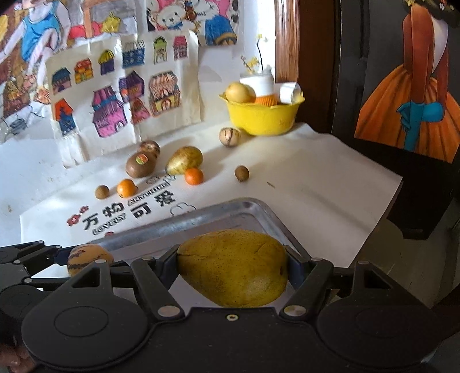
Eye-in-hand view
To reach the pear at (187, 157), the bowl at (258, 119) would have to move horizontally in the image, toward the left.
The vertical direction in the picture that takes the bowl at (258, 119) to the orange at (194, 175) is down.
